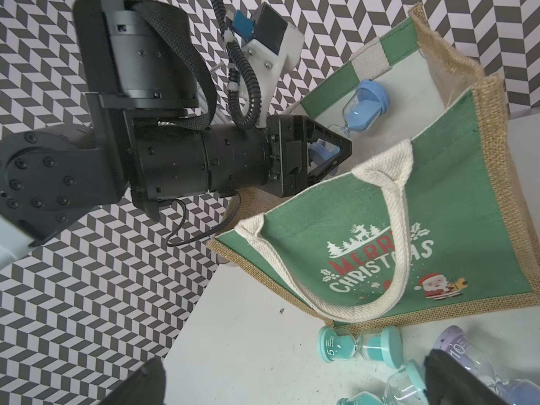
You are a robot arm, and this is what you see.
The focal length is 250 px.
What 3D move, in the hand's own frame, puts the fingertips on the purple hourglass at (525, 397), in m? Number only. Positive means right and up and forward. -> [+0.199, -0.125, +0.068]
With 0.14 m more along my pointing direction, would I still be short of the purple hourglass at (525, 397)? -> No
